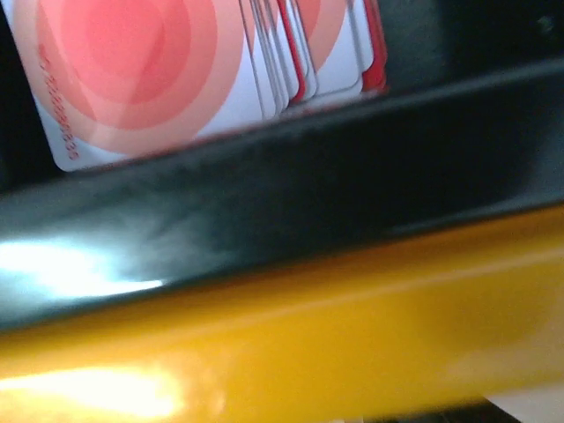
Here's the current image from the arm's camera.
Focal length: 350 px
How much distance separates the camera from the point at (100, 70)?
Approximately 3.1 inches.
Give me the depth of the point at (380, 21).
Approximately 3.2 inches.
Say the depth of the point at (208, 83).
Approximately 3.0 inches.
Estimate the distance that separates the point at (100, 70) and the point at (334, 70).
Approximately 2.1 inches.
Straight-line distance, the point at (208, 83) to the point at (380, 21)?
Approximately 1.7 inches.
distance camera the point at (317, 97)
Approximately 3.2 inches.
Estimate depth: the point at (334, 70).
Approximately 3.1 inches.
